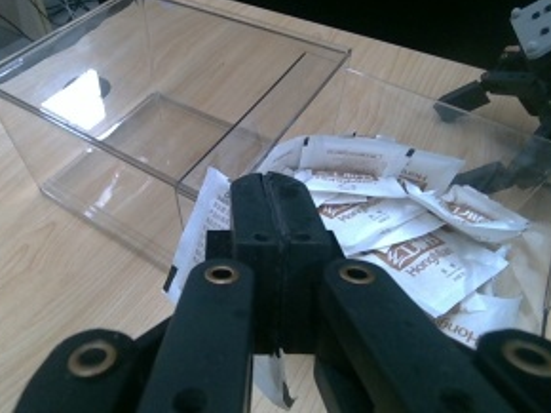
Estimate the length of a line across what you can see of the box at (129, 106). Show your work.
True size ≈ 19.0 cm
Endpoints: (51, 196), (215, 9)
Size in the image = √((215 − 51)² + (196 − 9)²) = 249 px
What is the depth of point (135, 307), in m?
0.272
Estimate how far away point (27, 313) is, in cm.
27.1
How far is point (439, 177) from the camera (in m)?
0.270
